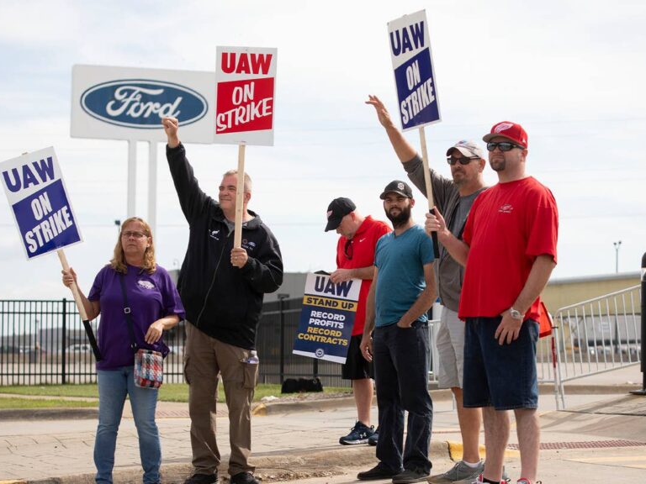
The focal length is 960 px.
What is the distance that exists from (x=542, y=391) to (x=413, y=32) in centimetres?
981

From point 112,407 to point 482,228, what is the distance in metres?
2.75

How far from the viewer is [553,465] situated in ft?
23.9

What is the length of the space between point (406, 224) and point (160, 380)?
207cm

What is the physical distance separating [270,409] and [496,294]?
751 cm

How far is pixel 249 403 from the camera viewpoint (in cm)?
675

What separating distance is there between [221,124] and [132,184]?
860 centimetres

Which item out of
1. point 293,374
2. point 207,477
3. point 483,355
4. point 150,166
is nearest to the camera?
point 483,355

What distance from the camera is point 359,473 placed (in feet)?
23.0

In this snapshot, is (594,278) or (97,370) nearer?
(97,370)

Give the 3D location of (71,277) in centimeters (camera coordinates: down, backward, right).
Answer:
(25, -666, -176)

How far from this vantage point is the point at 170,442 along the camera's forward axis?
346 inches

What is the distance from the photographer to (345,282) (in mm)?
8944

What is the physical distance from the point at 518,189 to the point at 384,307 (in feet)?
5.68

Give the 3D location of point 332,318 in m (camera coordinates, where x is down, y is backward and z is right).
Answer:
(0.73, -9.04, 0.09)

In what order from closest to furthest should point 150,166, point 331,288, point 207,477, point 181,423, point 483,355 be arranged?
point 483,355 < point 207,477 < point 331,288 < point 181,423 < point 150,166

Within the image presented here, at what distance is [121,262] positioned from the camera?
21.7 feet

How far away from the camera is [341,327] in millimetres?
8896

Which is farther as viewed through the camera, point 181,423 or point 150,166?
point 150,166

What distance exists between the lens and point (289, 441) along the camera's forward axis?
28.7ft

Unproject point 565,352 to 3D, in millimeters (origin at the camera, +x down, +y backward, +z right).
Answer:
(1481, -12895, 3248)

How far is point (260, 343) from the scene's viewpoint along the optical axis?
21084 mm

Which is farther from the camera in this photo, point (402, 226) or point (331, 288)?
point (331, 288)
